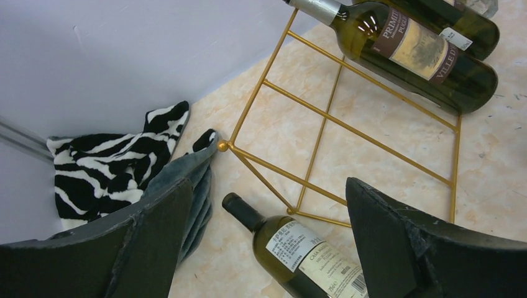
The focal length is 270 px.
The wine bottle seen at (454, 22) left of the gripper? no
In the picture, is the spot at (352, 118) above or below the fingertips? above
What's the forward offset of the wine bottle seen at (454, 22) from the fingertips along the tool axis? approx. 279 millimetres
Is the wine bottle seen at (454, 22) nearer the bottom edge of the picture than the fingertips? no
